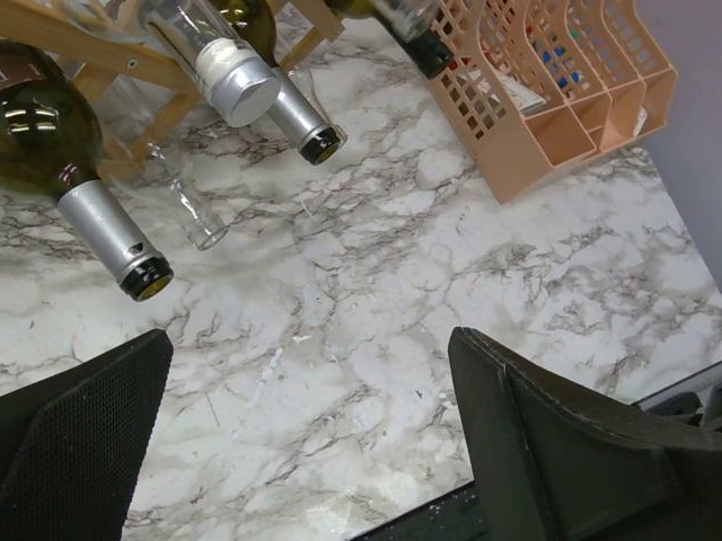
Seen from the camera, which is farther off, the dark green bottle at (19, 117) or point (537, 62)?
The farther one is point (537, 62).
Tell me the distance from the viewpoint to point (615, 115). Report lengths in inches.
Roughly 27.4 inches from the viewpoint.
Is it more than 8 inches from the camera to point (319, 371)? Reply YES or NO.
YES
